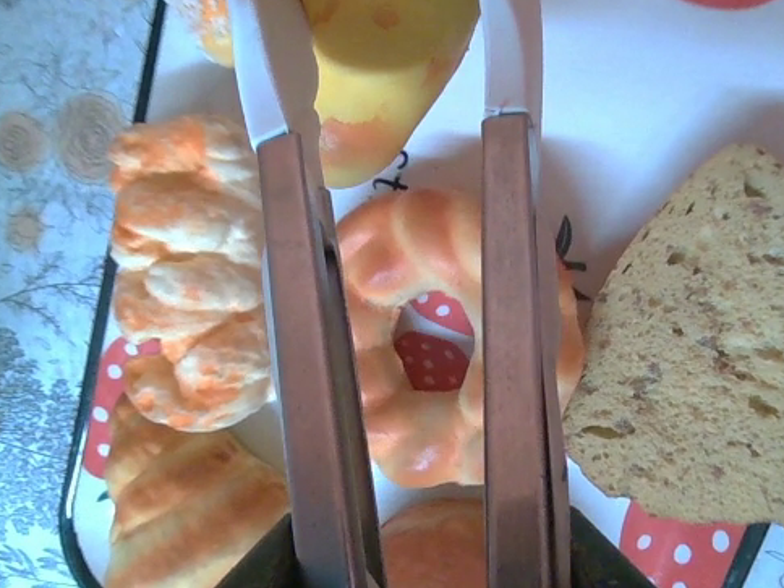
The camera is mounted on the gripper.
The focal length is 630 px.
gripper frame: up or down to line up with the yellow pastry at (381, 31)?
up
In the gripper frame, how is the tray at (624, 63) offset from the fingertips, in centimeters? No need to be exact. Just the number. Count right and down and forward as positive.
(7, -6, 16)
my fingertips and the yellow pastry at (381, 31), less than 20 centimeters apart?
Yes
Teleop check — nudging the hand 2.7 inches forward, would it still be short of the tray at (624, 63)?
Yes
